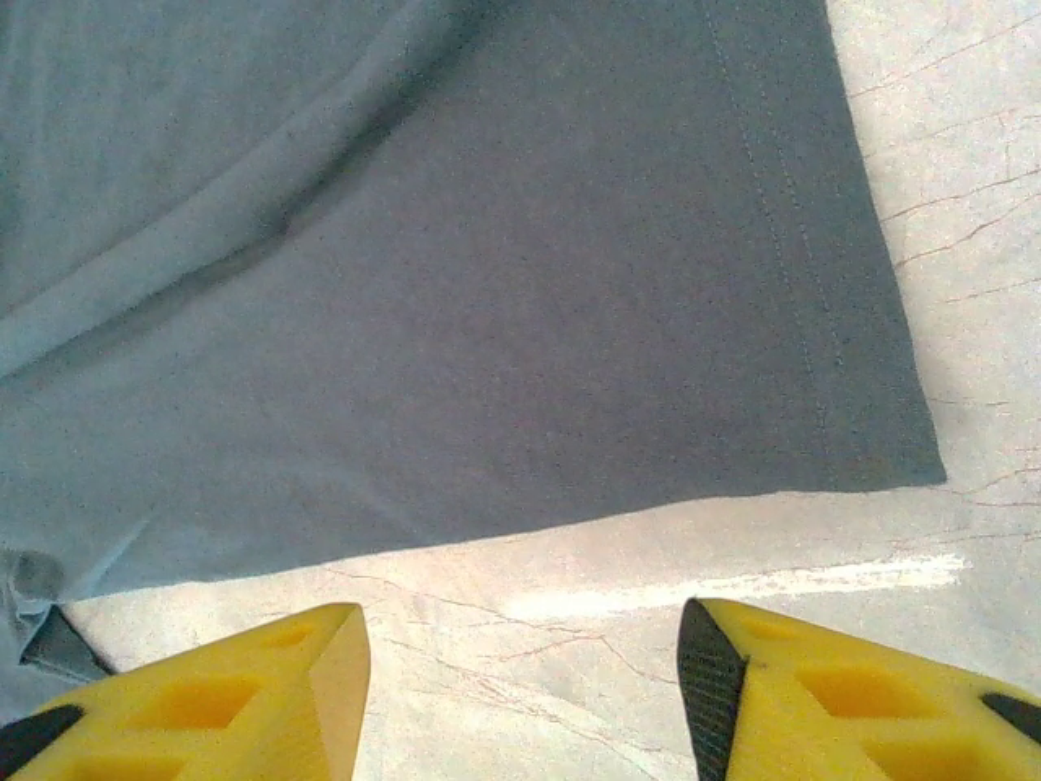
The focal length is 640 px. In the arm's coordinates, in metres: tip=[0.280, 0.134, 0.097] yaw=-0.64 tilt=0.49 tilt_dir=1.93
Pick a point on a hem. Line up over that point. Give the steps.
Hem: at (651, 488)
Where the gripper would land: (654, 463)
Error right in the image ≈ -0.001 m
Error up in the image ≈ -0.007 m
Image right, in the arm's axes = (cos(yaw), sin(yaw)) = (cos(-0.64), sin(-0.64)) = (0.802, -0.597)
Image up, in the arm's axes = (-sin(yaw), cos(yaw)) = (0.597, 0.802)
Move = error right · image right + error up · image up = -0.001 · (0.802, -0.597) + (-0.007) · (0.597, 0.802) = (-0.005, -0.005) m
Target = tip + move = (0.280, 0.134) + (-0.005, -0.005) = (0.275, 0.129) m
Length of the move = √((-0.005)² + (-0.005)²) = 0.007 m
Lined up before the move (within 0.02 m)? 0.007 < 0.02, so yes
